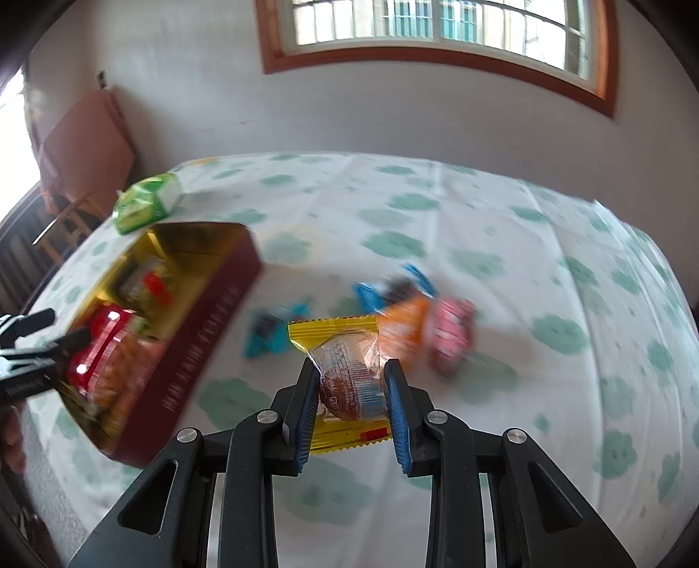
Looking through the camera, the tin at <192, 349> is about 17.7 cm away.
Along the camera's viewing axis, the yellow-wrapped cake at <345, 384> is 10.2 cm out.
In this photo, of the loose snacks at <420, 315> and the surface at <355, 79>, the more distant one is the surface at <355, 79>.
